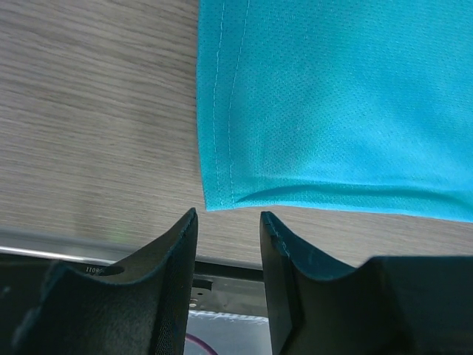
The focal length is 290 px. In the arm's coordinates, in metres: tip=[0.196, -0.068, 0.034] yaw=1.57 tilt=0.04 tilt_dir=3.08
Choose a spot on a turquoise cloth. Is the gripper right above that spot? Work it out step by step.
Turquoise cloth: at (335, 103)
Going straight down, the gripper lands at: (230, 189)
Error right in the image ~ 0.045 m
Error up in the image ~ 0.052 m
Image right, in the arm's axes = (cos(yaw), sin(yaw)) = (cos(1.57), sin(1.57)) = (0.001, 1.000)
Image up, in the arm's axes = (-sin(yaw), cos(yaw)) = (-1.000, 0.001)
Move = error right * image right + error up * image up = 0.045 * (0.001, 1.000) + 0.052 * (-1.000, 0.001) = (-0.052, 0.045) m
Goal = tip + move = (0.196, -0.068) + (-0.052, 0.045) = (0.144, -0.023) m
Distance to move = sqrt((-0.052)**2 + 0.045**2) = 0.069 m
Lined up (within 0.02 m)? 0.069 >= 0.02, so no
